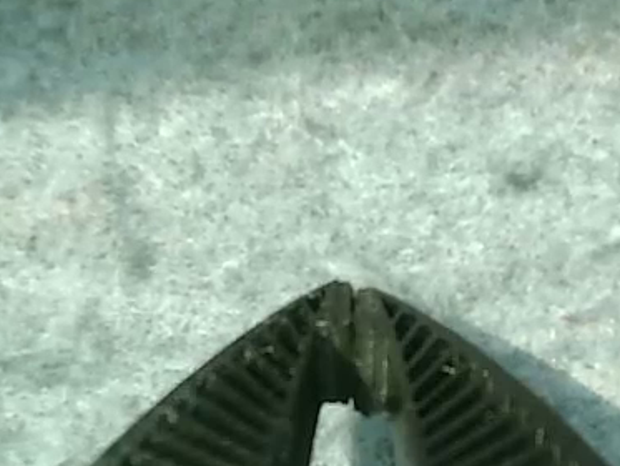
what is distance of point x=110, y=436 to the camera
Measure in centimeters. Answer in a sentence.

From the look of it, point x=110, y=436 is 15.3 centimetres from the camera.

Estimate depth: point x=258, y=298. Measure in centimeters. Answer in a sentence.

The z-distance from the camera to point x=258, y=298 is 14.0 centimetres.

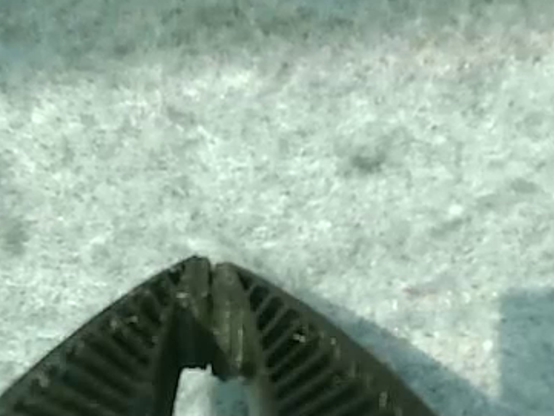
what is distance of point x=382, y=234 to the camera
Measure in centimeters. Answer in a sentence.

From the look of it, point x=382, y=234 is 13.1 centimetres from the camera.

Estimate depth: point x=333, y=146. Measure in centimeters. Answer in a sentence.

The z-distance from the camera to point x=333, y=146 is 12.8 centimetres.

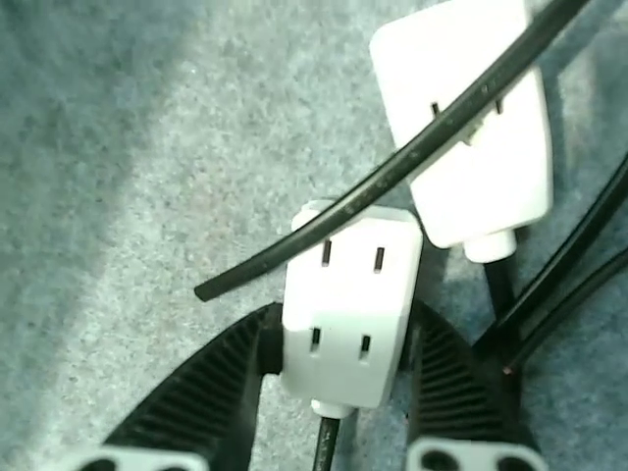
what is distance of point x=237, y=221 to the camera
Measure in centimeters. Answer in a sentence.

From the look of it, point x=237, y=221 is 12.8 centimetres from the camera.

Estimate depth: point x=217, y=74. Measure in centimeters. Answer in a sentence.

The z-distance from the camera to point x=217, y=74 is 12.0 centimetres.

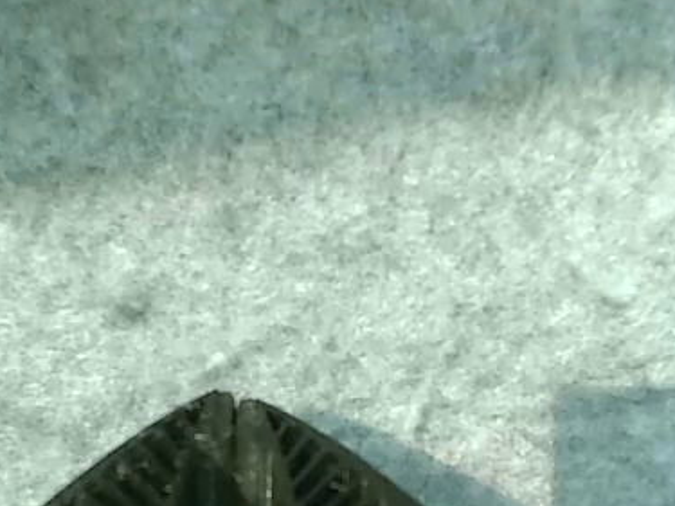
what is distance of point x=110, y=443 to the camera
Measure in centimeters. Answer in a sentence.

From the look of it, point x=110, y=443 is 14.7 centimetres from the camera.

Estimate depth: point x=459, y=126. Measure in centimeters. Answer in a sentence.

The z-distance from the camera to point x=459, y=126 is 13.8 centimetres.

